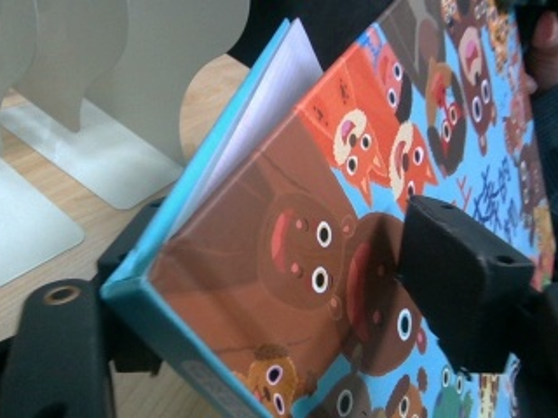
The spot at pixel (61,195) appears at a camera distance of 25.1cm.
The estimated depth of the spot at pixel (246,354) from the camera is 7.2cm.
Of the spot at pixel (161,291) and the spot at pixel (279,204), the one sitting further away is the spot at pixel (279,204).
The direct distance between the spot at pixel (279,204) and the spot at pixel (156,110) works out to 26.4cm.
Straight-line distance, the spot at pixel (455,248) to the spot at pixel (431,319): 2.1cm.
Along the optical axis, the spot at pixel (156,110) is offset behind the spot at pixel (455,248) by 24.0cm.
